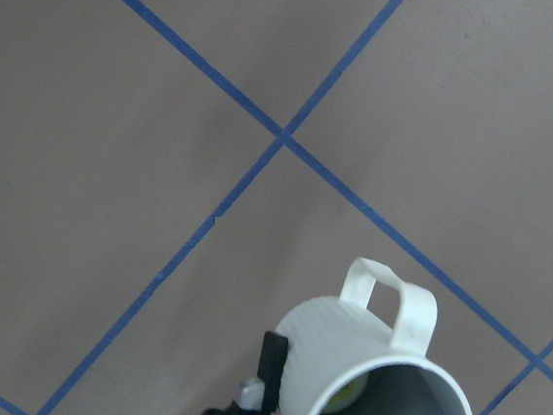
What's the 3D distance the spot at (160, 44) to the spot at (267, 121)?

0.119 m

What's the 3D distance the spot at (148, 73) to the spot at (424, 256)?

0.332 m

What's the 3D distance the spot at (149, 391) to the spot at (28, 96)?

0.318 m

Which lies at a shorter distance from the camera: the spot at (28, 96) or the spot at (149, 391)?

The spot at (28, 96)

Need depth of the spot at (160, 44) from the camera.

0.407 m

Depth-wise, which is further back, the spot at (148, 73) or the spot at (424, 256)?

The spot at (424, 256)

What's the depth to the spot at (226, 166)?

0.438 m

